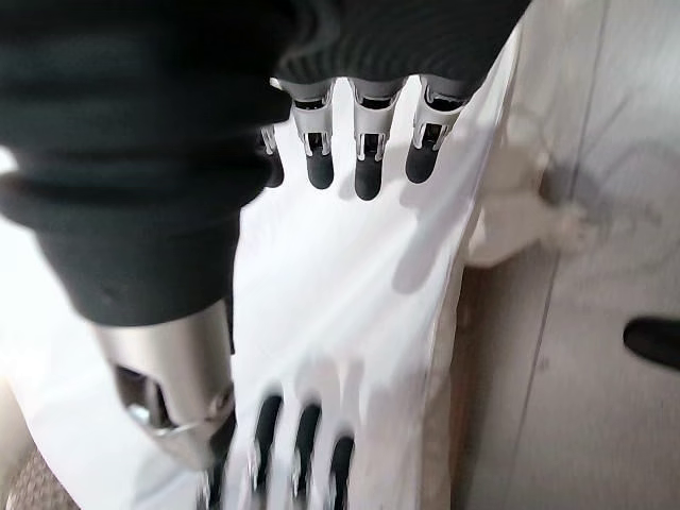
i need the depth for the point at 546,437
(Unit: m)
0.608 m.

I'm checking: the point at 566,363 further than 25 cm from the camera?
Yes.

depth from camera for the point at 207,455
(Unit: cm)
9.7 cm.

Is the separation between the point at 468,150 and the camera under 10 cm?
No.

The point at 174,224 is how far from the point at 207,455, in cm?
7.2 cm.

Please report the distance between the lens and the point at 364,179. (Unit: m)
0.194 m.

